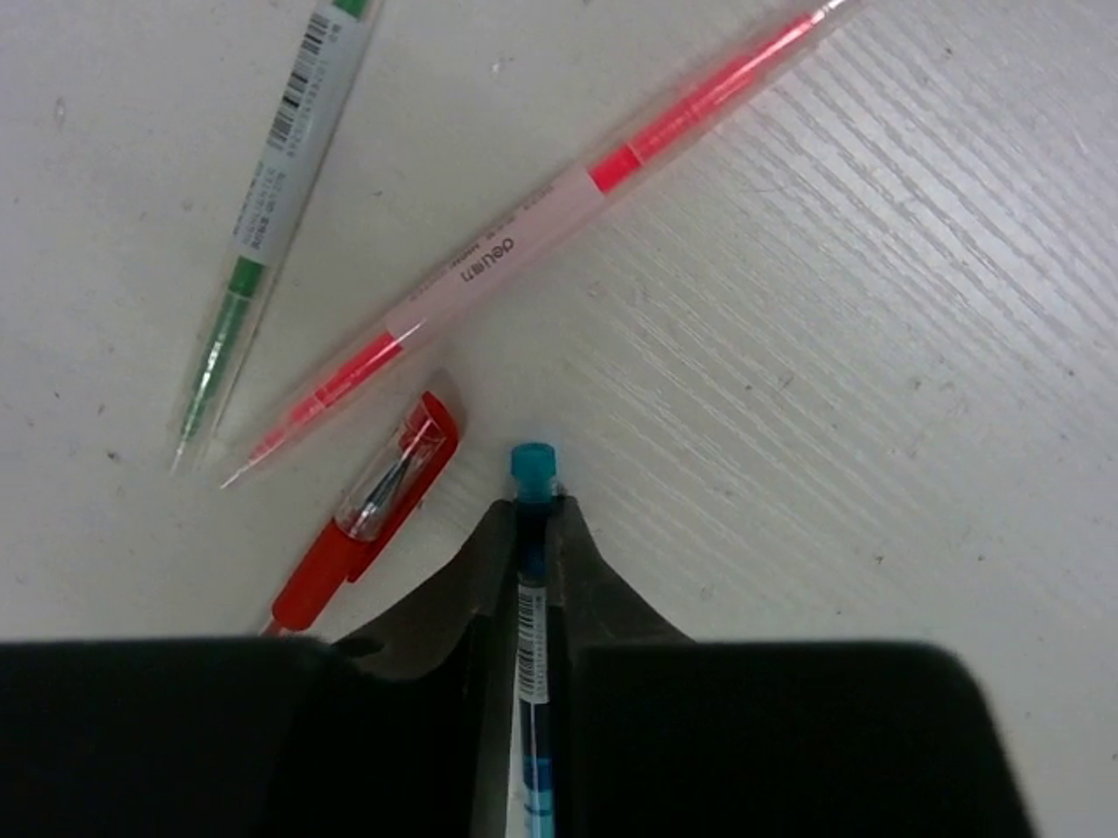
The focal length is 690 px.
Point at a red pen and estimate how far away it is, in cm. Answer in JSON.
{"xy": [390, 487], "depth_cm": 15.0}
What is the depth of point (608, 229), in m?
0.132
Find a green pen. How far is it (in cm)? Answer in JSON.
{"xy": [336, 39], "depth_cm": 12.5}
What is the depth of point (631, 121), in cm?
12.4
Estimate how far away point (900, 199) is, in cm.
12.6
